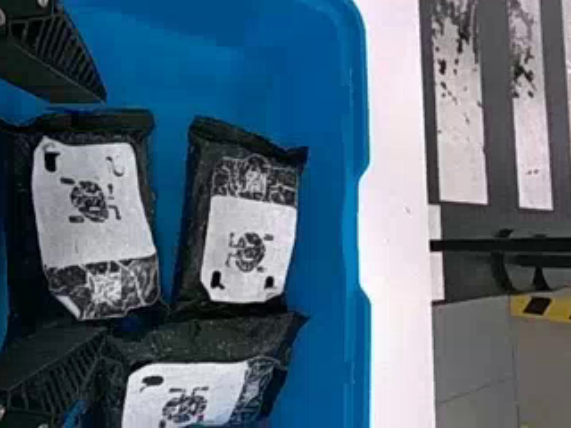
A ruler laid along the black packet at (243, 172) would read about 11.3 cm.
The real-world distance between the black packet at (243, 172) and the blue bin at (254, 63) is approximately 10.8 cm.
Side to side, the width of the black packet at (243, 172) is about 6.9 cm.
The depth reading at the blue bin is 29.4 cm.
